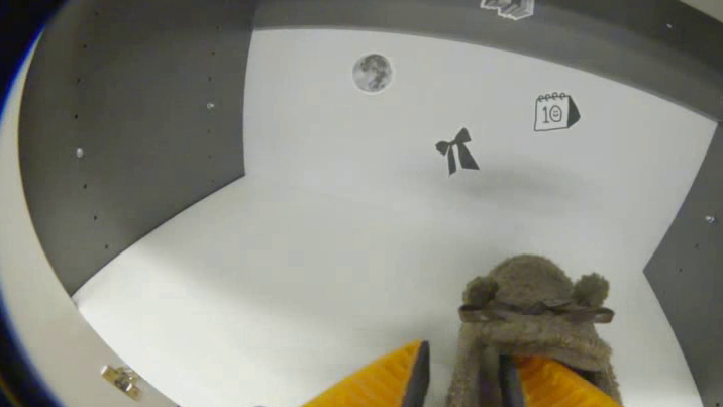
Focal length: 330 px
range the shoe cabinet located at (385, 250) to pixel (673, 188)	29 cm
the fuzzy brown shoe located at (526, 321) distance to camera	11 cm
Distance (pixel (561, 46), pixel (640, 103))	9 cm
distance from camera to pixel (323, 79)	31 cm
nearer of the shoe cabinet located at (385, 250) and pixel (500, 375)	Pixel (500, 375)
pixel (640, 103) z distance from camera	19 cm
depth reading for pixel (673, 188)	20 cm
depth reading for pixel (539, 44)	21 cm
